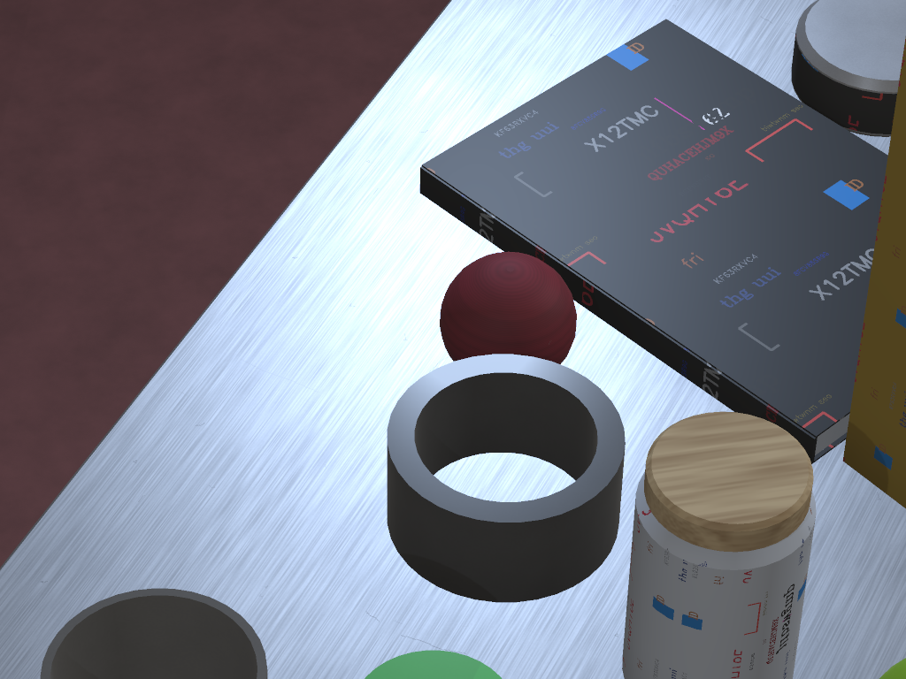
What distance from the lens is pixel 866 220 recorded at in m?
1.406

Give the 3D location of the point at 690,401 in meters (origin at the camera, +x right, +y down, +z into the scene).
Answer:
(0.105, 0.028, 1.340)

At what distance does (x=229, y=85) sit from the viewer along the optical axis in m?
3.014

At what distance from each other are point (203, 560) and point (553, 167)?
0.926 feet

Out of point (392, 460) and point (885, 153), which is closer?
point (392, 460)

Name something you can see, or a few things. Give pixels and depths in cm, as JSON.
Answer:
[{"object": "jar", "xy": [719, 552], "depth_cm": 113.0}, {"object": "ball", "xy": [508, 309], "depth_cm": 130.3}]

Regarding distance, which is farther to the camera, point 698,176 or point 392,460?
point 698,176

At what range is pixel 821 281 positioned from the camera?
4.509 feet

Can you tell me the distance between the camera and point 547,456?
1.310 meters

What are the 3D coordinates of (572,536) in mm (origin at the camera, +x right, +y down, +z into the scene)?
(49, 80, 1236)

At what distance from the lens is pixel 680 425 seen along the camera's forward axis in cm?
115.6

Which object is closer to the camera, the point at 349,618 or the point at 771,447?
the point at 771,447

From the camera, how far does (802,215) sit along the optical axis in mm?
1408

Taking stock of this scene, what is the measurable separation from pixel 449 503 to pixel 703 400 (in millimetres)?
165

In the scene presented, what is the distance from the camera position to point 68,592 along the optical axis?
1.252 m

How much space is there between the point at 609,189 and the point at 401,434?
0.718ft

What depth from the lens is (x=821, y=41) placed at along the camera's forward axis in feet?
4.839

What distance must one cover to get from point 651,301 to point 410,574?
18.6cm
